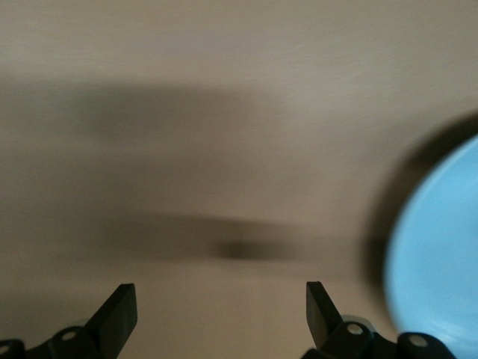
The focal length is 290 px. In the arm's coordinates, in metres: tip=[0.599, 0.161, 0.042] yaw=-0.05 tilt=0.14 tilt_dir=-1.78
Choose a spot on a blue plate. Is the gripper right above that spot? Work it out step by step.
Blue plate: at (432, 256)
Spot straight below the gripper: (226, 247)
Error right in the image: about 0.147 m
Error up in the image: about -0.006 m
Image right, in the arm's axes = (cos(yaw), sin(yaw)) = (cos(-0.05), sin(-0.05)) = (0.999, -0.050)
Image up, in the arm's axes = (-sin(yaw), cos(yaw)) = (0.050, 0.999)
Move = error right * image right + error up * image up = 0.147 * (0.999, -0.050) + (-0.006) * (0.050, 0.999) = (0.147, -0.013) m
Goal = tip + move = (0.599, 0.161) + (0.147, -0.013) = (0.746, 0.148) m
Distance to move = sqrt(0.147^2 + (-0.013)^2) = 0.148 m
Lined up (within 0.02 m)? 0.148 >= 0.02, so no
